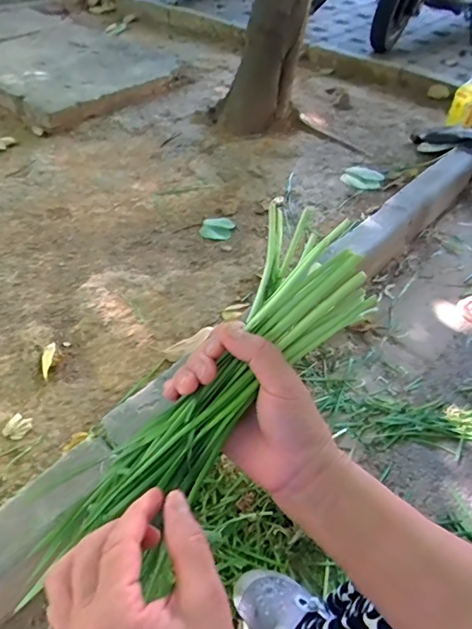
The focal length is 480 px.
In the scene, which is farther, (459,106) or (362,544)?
(459,106)

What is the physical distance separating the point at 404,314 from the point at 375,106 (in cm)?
127.8

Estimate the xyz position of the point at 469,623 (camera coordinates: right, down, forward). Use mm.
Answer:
(140, 185, 285)

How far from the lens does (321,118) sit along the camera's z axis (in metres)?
2.06

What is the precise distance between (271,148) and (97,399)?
1.27 metres

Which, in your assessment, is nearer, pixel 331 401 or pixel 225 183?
pixel 331 401

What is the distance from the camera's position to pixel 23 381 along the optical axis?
0.99m

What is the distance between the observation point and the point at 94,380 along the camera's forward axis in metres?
1.00

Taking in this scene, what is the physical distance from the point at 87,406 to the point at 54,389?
9.1cm

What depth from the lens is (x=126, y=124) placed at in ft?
6.63

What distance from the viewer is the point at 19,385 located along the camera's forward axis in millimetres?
982

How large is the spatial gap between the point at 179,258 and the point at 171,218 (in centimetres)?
20.4

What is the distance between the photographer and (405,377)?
108.4 centimetres

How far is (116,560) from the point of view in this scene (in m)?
0.24

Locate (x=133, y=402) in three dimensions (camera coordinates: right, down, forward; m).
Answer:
(-0.181, 0.155, 0.837)

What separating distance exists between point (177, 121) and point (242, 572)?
73.32 inches

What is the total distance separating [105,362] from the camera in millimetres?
1041

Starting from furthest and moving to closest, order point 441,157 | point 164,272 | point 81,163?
point 81,163 > point 441,157 > point 164,272

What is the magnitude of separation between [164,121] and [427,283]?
1.39 metres

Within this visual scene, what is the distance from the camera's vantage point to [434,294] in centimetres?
128.5

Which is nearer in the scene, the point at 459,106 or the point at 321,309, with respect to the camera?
the point at 321,309

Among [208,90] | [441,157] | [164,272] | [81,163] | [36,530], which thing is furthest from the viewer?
[208,90]

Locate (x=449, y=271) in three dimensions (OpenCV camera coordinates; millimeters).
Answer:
(604, -121, 1345)
